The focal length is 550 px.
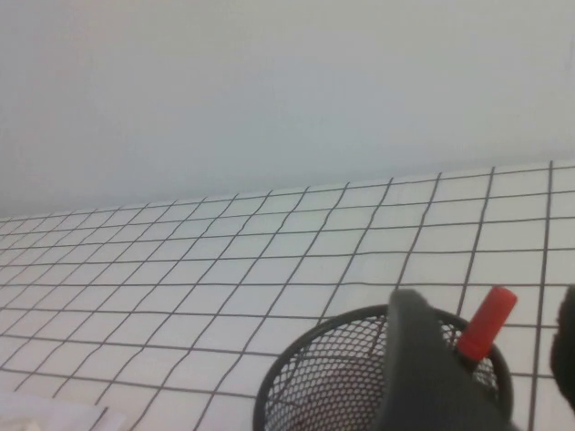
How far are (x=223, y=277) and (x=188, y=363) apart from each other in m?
0.11

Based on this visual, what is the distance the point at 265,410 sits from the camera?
0.21 meters

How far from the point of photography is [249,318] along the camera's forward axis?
1.455ft

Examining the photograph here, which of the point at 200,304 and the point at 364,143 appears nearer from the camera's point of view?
the point at 200,304

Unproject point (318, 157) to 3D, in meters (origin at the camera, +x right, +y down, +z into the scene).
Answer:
(0.035, -0.066, 0.619)

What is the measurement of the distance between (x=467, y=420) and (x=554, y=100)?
1.601ft

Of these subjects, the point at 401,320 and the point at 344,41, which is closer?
the point at 401,320

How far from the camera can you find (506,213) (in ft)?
1.50

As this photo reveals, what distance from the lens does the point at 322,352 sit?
0.24 m

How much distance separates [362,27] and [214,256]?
265mm

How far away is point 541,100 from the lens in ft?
1.63

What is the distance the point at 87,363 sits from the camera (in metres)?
0.47

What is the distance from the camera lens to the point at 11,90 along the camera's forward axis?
0.76 metres

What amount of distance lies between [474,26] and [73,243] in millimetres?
545

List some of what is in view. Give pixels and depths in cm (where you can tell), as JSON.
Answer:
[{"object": "red cap", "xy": [487, 323], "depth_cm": 19.9}, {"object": "holder", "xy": [316, 389]}]

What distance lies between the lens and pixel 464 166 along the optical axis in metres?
0.56

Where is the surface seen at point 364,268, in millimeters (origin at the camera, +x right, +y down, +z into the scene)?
(64, 44, 454)

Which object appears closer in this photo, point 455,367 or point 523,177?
point 455,367
